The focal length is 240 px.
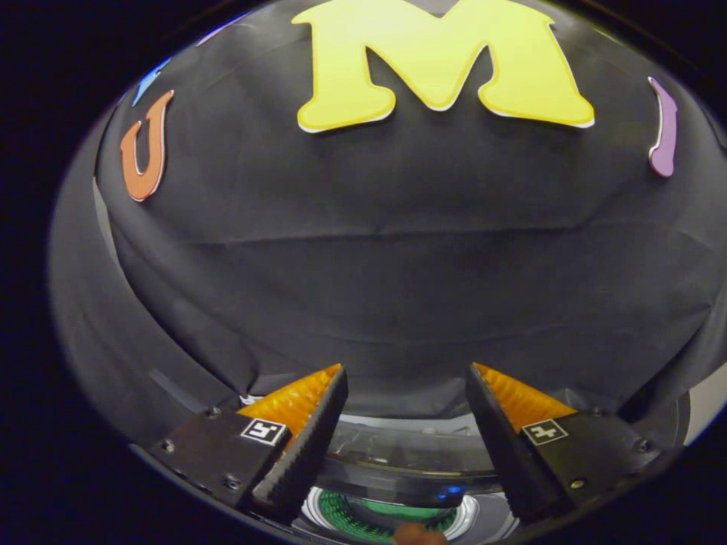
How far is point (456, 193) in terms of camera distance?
0.248 metres

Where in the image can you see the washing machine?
(404, 484)

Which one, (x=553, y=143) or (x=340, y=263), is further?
(x=340, y=263)

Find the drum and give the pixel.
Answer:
[344,515]

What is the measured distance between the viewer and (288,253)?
0.342 m

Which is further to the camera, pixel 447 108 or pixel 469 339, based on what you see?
pixel 469 339

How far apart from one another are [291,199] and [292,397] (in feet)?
0.860

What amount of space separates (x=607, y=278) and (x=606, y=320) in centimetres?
12.4

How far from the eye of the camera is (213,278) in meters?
0.416

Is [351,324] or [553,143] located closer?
[553,143]

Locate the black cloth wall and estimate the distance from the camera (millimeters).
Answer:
(411,265), 316 millimeters

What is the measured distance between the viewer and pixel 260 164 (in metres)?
0.265

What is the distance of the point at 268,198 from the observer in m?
0.295

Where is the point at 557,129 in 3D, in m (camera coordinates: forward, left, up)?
(0.163, -0.211, 0.200)

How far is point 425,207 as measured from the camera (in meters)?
0.266

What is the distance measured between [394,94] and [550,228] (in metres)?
0.272

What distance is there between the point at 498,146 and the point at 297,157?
23.0cm

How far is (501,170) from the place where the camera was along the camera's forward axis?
0.219m

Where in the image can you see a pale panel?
[722, 386]

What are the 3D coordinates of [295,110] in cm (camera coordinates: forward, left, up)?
(21.4, 9.2, 21.2)

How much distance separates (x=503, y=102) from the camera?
0.162 m
